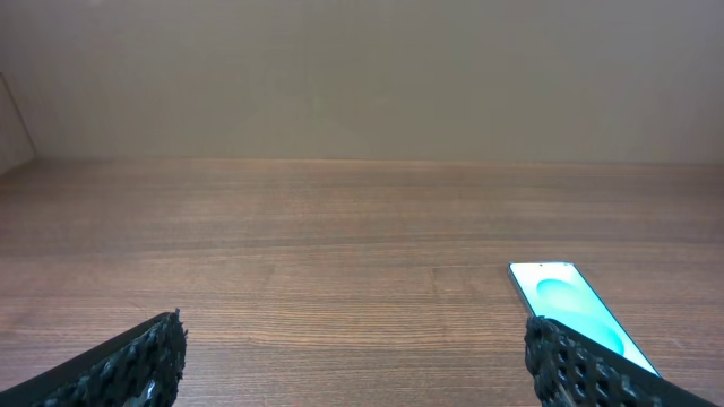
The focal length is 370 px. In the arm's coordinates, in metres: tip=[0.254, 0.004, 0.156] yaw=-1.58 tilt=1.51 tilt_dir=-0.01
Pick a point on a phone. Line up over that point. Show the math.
Phone: pixel (561, 299)
Going straight down, the gripper lands: below the image
Gap right in the image ≈ 0.187 m
Gap up in the image ≈ 0.184 m
Image right, in the arm's axes = (cos(yaw), sin(yaw)) = (cos(-1.58), sin(-1.58)) = (-0.009, -1.000)
Image up, in the arm's axes = (-sin(yaw), cos(yaw)) = (1.000, -0.009)
Move = gap right · image right + gap up · image up = 0.187 · (-0.009, -1.000) + 0.184 · (1.000, -0.009) = (0.182, -0.189) m
Target = tip + move = (0.254, 0.004) + (0.182, -0.189) = (0.436, -0.185) m
Length of the move = √(0.182² + (-0.189)²) = 0.262 m
Lined up before the move (within 0.02 m)? 0.262 ≥ 0.02, so no
